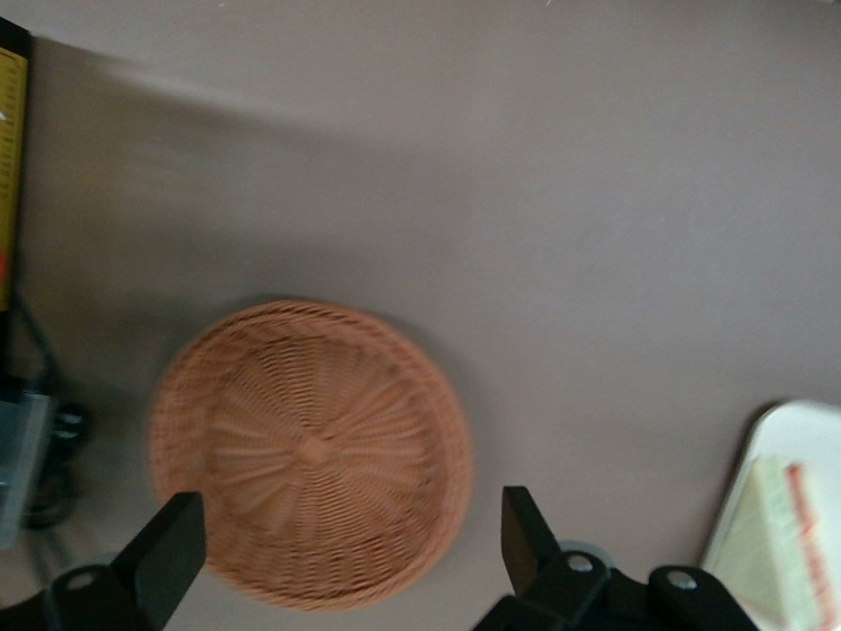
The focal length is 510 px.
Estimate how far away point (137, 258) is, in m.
0.492
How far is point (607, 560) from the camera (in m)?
0.509
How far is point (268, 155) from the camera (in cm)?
47.0
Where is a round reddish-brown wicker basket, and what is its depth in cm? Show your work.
Pixel: (317, 430)
Opposite edges: (218, 323), (407, 582)
Apparent span = √((407 - 218)² + (582 - 323)²) = 321 px
Actual span ≈ 29.0 cm
Distance = focal length × actual span / apparent span = 510 × 29.0 / 321 = 46.1 cm
